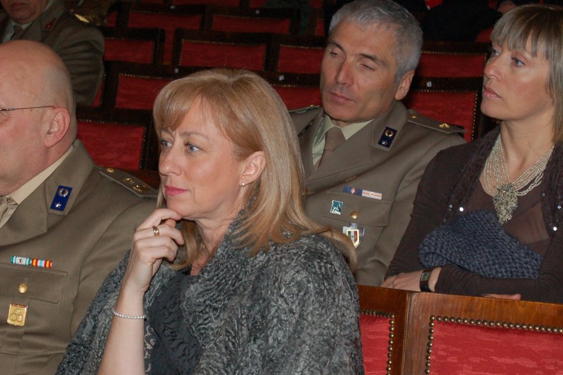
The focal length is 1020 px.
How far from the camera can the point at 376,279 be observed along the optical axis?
2682 millimetres

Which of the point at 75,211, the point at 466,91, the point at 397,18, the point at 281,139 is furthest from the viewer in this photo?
the point at 466,91

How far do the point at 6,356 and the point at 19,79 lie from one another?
0.63 metres

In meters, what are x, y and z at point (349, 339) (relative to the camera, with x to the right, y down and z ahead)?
(0.11, 0.25, 1.69)

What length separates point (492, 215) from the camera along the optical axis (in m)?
2.39

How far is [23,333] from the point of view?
2169 millimetres

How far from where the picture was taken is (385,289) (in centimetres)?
197

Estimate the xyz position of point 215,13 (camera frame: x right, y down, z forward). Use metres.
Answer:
(-0.38, -0.98, 5.74)

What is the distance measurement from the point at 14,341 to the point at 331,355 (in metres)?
0.83

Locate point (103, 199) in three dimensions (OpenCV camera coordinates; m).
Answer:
(-0.40, 0.03, 2.29)

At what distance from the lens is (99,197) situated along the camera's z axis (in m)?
2.29

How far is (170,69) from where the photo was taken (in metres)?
4.00

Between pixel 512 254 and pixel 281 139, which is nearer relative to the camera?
pixel 281 139

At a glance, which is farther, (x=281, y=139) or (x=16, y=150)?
(x=16, y=150)

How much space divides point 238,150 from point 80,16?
4681mm

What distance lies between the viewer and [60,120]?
234cm

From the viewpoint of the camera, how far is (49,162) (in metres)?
2.34

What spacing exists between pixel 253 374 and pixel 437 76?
2.51 metres

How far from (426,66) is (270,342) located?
297cm

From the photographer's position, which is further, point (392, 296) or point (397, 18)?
point (397, 18)

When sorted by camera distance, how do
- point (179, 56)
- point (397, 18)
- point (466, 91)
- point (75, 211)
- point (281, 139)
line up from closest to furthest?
point (281, 139) → point (75, 211) → point (397, 18) → point (466, 91) → point (179, 56)

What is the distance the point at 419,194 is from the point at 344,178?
0.29 metres

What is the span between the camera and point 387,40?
285cm
